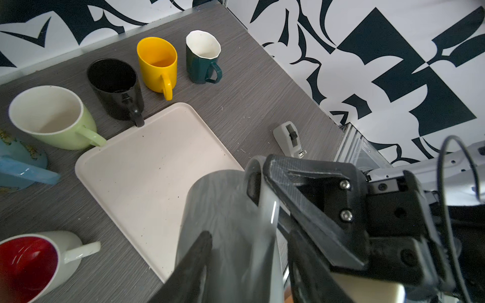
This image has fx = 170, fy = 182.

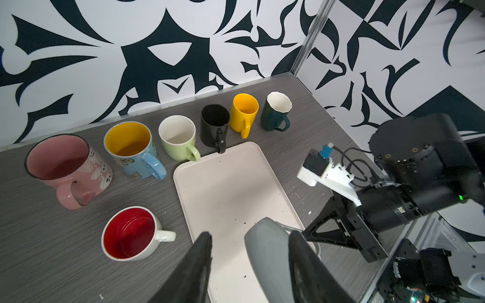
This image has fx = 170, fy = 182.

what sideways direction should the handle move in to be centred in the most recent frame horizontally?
Right
